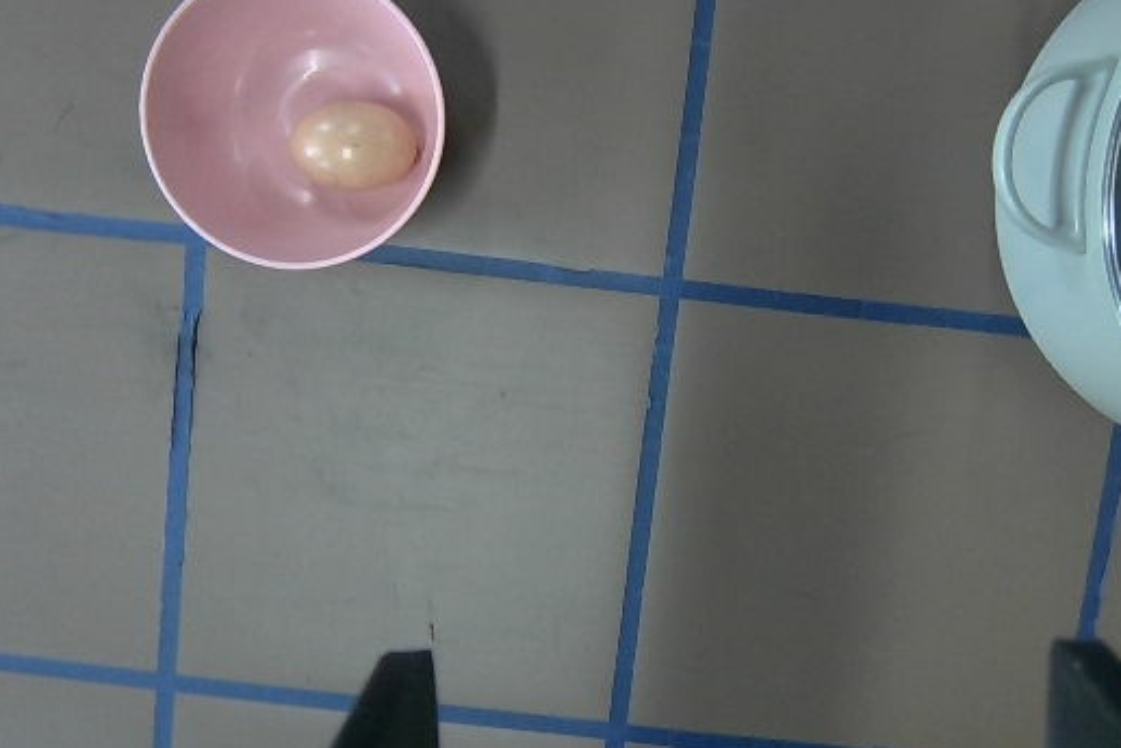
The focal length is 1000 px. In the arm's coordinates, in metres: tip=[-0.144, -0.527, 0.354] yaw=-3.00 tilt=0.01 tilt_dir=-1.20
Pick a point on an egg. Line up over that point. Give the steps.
Egg: pixel (354, 144)
Going straight down, the gripper lands at: (682, 352)
Gap right in the image ~ -0.151 m
Gap up in the image ~ 0.105 m
Image right, in the arm's axes = (cos(yaw), sin(yaw)) = (cos(-3.00), sin(-3.00)) = (-0.990, -0.141)
Image up, in the arm's axes = (-sin(yaw), cos(yaw)) = (0.141, -0.990)
Move = gap right * image right + gap up * image up = -0.151 * (-0.990, -0.141) + 0.105 * (0.141, -0.990) = (0.164, -0.083) m
New position = tip + move = (-0.144, -0.527) + (0.164, -0.083) = (0.020, -0.610) m
Length of the move = sqrt(0.164**2 + (-0.083)**2) = 0.184 m
Lined up already (within 0.02 m)? 0.184 >= 0.02, so no
